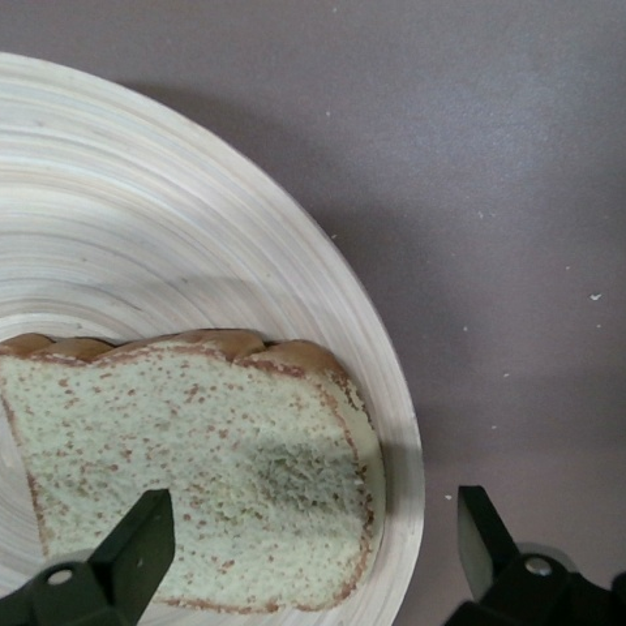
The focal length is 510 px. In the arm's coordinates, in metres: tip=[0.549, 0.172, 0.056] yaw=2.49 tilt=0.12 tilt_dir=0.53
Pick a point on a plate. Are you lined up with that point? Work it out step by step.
Plate: pixel (89, 214)
Where the gripper would land: (318, 477)
Gap right in the image ≈ -0.084 m
Gap up in the image ≈ 0.091 m
Image right, in the arm's axes = (cos(yaw), sin(yaw)) = (cos(2.49), sin(2.49)) = (-0.795, 0.606)
Image up, in the arm's axes = (-sin(yaw), cos(yaw)) = (-0.606, -0.795)
Move = gap right · image right + gap up · image up = -0.084 · (-0.795, 0.606) + 0.091 · (-0.606, -0.795) = (0.012, -0.123) m
Goal = tip + move = (0.549, 0.172) + (0.012, -0.123) = (0.561, 0.049) m
Distance to move = √(0.012² + (-0.123)²) = 0.124 m
Lined up (within 0.02 m)? 0.124 ≥ 0.02, so no
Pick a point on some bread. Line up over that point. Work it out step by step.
Bread: pixel (257, 433)
Where the gripper would land: (318, 477)
Gap right in the image ≈ -0.022 m
Gap up in the image ≈ 0.014 m
Image right, in the arm's axes = (cos(yaw), sin(yaw)) = (cos(2.49), sin(2.49)) = (-0.795, 0.606)
Image up, in the arm's axes = (-sin(yaw), cos(yaw)) = (-0.606, -0.795)
Move = gap right · image right + gap up · image up = -0.022 · (-0.795, 0.606) + 0.014 · (-0.606, -0.795) = (0.009, -0.024) m
Goal = tip + move = (0.549, 0.172) + (0.009, -0.024) = (0.558, 0.148) m
Distance to move = √(0.009² + (-0.024)²) = 0.026 m
Lined up before moving (within 0.02 m)? 0.026 ≥ 0.02, so no
